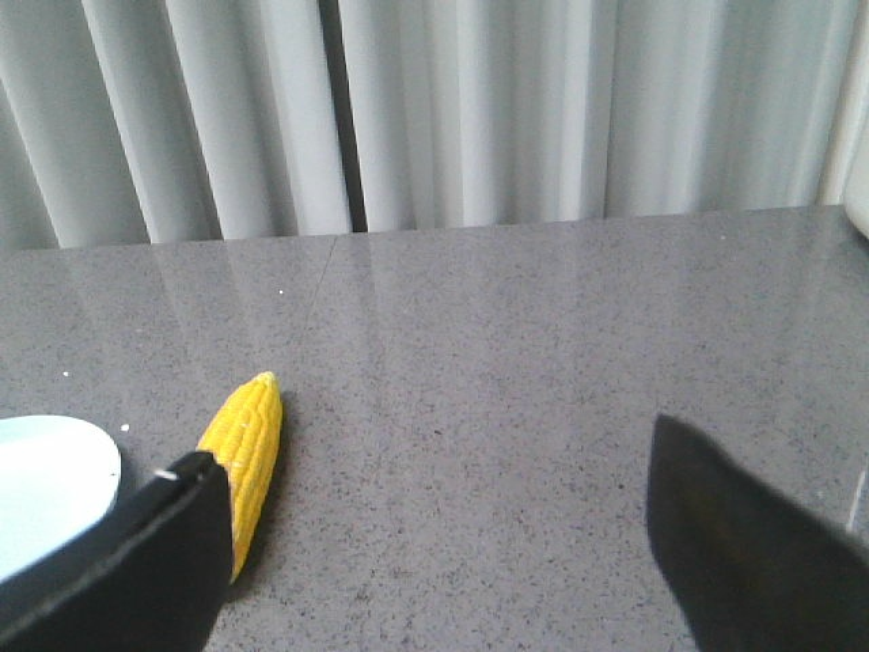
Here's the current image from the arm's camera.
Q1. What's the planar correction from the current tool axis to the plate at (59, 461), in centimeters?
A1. You'd move 26 centimeters left and 19 centimeters down.

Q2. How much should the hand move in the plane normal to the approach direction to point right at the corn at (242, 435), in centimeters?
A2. It's 12 centimeters left and 14 centimeters down.

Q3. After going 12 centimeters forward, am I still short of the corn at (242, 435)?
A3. Yes

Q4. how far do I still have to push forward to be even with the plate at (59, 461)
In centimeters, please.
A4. Estimated 30 centimeters.

